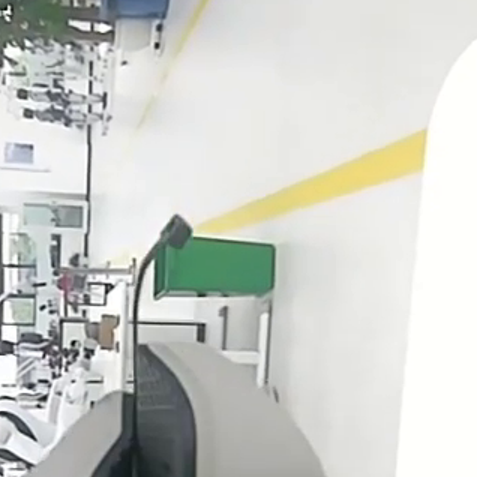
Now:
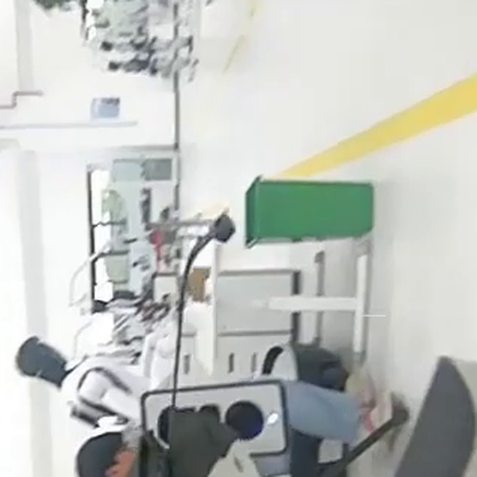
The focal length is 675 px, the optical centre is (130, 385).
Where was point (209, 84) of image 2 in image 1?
[121, 139]
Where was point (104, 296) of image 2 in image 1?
[10, 337]
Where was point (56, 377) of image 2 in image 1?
out of view
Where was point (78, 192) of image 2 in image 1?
out of view
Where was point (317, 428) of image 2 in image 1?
out of view
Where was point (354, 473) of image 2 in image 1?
out of view
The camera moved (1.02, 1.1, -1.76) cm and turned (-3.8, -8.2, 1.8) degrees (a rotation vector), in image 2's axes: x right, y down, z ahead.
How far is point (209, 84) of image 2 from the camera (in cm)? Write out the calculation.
Same point in image 1: (121, 139)
Lens distortion: small
Without the rotation = (121, 139) rotated by (3.8, 8.2, -1.8) degrees = (210, 84)
Parallax in x = 210 - 209 = 1 px, too small to triangulate
Depth by eye ~ 665.4 cm
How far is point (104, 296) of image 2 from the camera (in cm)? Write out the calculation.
Same point in image 1: (10, 337)
Lens distortion: small
Without the rotation = (10, 337) rotated by (3.8, 8.2, -1.8) degrees = (105, 295)
Parallax in x = 105 - 104 = 1 px, too small to triangulate
Depth by eye ~ 750.5 cm
